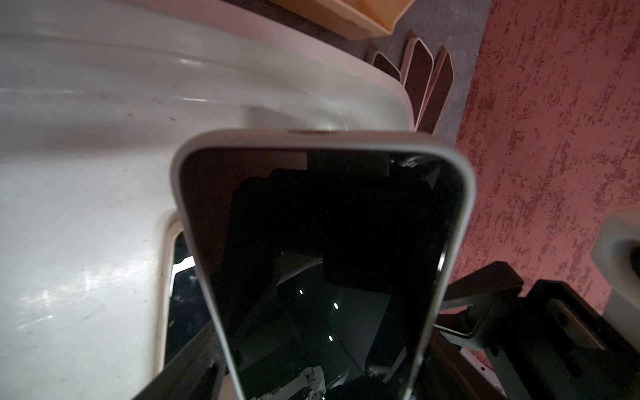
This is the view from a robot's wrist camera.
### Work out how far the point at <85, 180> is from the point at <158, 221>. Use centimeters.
4.2 cm

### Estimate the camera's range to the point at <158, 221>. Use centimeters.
15.2 cm

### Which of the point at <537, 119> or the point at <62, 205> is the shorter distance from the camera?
the point at <62, 205>

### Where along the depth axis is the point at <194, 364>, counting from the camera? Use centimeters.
6.9 cm

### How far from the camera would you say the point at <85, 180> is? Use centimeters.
12.2 cm

